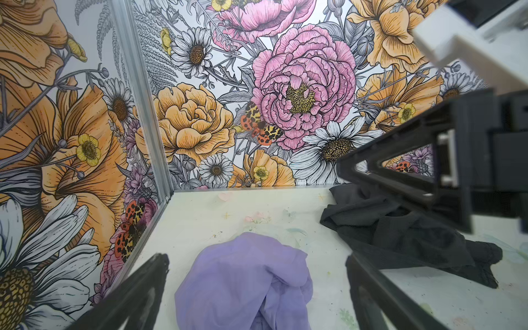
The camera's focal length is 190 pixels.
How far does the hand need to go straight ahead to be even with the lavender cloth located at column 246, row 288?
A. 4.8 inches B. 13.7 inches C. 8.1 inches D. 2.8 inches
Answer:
A
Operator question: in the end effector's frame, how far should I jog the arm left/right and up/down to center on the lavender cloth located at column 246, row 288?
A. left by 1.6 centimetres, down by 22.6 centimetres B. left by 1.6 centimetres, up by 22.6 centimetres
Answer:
A
